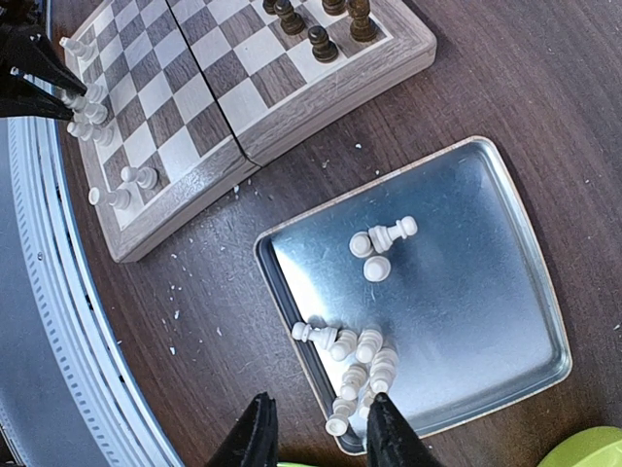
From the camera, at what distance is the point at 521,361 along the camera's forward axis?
17.9 cm

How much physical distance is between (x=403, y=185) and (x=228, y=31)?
169 millimetres

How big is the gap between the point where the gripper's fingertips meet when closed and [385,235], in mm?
117

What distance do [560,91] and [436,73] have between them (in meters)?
0.09

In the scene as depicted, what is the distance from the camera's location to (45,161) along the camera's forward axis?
30.1cm

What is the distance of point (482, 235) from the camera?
189 mm

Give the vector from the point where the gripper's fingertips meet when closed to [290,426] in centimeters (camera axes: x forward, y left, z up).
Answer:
(12.7, 2.1, -9.3)

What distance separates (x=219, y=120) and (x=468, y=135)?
0.17 metres

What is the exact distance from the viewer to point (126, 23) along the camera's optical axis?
0.24m

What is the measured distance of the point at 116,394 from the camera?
26.5cm

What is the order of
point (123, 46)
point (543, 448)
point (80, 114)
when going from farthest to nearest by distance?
point (123, 46)
point (80, 114)
point (543, 448)

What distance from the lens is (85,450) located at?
0.930 ft

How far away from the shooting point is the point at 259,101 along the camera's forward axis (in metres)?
0.20

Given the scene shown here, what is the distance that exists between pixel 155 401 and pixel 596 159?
0.41 m

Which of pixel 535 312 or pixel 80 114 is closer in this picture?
pixel 535 312

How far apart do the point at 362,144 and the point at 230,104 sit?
91 millimetres

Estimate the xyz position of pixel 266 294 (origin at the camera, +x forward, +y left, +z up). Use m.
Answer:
(0.224, 0.034, -0.044)

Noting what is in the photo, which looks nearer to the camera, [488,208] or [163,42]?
[488,208]

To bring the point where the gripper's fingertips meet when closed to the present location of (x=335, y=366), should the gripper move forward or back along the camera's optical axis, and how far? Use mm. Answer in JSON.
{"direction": "forward", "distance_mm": 117}

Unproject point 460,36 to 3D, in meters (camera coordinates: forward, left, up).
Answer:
(0.192, -0.103, 0.138)

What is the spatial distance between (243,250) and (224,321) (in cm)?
5.6

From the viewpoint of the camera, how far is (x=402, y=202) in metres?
0.20

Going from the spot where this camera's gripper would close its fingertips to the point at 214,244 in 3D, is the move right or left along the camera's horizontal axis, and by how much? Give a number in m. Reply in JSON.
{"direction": "left", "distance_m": 0.076}

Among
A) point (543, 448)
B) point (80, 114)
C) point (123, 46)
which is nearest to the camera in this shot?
point (543, 448)

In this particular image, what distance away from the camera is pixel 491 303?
18.6 cm

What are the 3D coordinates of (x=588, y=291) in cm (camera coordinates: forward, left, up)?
(16.8, -18.5, -4.1)
